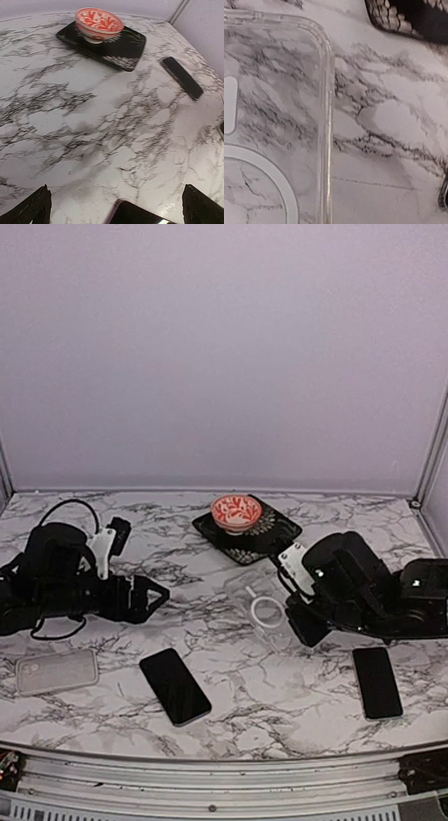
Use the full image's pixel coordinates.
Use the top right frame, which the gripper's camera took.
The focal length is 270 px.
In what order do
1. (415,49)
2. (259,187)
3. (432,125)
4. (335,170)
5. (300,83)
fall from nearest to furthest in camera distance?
(259,187) → (335,170) → (300,83) → (432,125) → (415,49)

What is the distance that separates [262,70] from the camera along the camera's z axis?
0.856ft

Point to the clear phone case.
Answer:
[230,114]

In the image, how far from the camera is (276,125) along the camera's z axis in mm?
246

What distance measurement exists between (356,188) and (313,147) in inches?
2.20

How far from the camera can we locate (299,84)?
0.872 ft

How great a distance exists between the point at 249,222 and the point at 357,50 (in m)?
0.211

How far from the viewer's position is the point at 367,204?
241 mm

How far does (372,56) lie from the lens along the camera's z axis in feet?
0.978

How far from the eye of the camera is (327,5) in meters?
0.309

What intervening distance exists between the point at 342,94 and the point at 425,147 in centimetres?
10.5

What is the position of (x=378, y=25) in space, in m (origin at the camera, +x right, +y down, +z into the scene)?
(0.047, -0.094, 0.281)

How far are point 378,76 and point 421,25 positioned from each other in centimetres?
10.0

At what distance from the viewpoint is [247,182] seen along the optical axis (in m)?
0.223

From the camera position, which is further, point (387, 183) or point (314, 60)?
point (314, 60)

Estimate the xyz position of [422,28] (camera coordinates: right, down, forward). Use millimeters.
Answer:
(111, -106, 318)

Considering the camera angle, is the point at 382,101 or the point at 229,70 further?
the point at 382,101

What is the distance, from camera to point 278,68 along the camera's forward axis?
0.266 m
